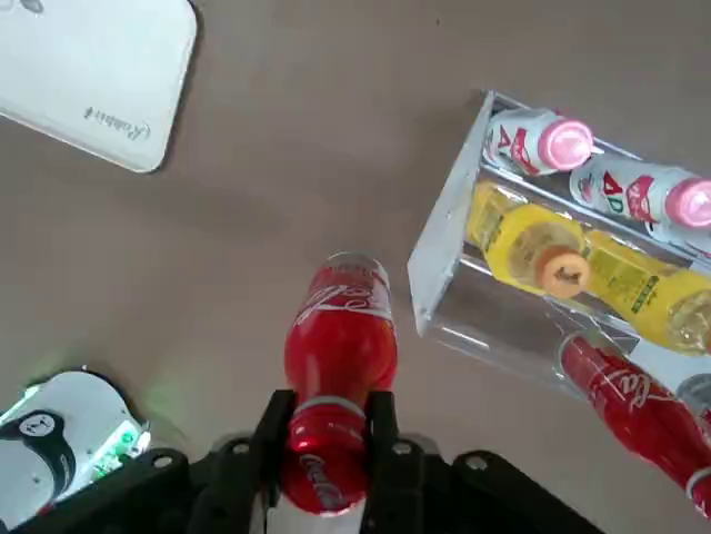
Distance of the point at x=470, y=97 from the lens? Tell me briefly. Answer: Looks like 51.4 cm.
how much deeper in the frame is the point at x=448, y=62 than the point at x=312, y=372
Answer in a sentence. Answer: That's about 35.1 cm.
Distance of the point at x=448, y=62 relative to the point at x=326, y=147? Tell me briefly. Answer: Somewhere around 17.6 cm.
